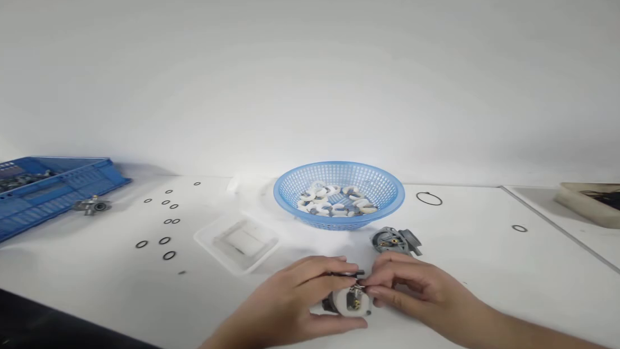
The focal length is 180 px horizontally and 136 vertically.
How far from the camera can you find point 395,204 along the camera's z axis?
1.105ft

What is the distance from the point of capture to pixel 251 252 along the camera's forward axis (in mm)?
345

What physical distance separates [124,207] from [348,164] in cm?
72.6

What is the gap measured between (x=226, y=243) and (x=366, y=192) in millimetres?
384

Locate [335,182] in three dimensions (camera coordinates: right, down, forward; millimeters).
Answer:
(75, 31, 539)

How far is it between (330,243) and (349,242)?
0.039 metres

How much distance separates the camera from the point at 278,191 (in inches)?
15.70

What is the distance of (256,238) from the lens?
376 mm

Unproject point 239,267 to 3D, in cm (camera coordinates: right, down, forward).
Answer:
(-12.6, 21.8, 30.1)

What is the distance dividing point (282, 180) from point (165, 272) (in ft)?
1.086

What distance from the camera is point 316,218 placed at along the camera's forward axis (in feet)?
1.074

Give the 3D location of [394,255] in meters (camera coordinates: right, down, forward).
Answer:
(0.122, 0.155, 0.263)

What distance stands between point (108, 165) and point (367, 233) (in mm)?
933

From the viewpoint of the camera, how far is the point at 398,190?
1.224ft

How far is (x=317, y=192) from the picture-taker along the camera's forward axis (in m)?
0.492

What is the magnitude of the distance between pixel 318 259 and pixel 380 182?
0.300 metres

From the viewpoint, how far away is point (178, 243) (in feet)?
1.238

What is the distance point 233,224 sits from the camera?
40.9cm
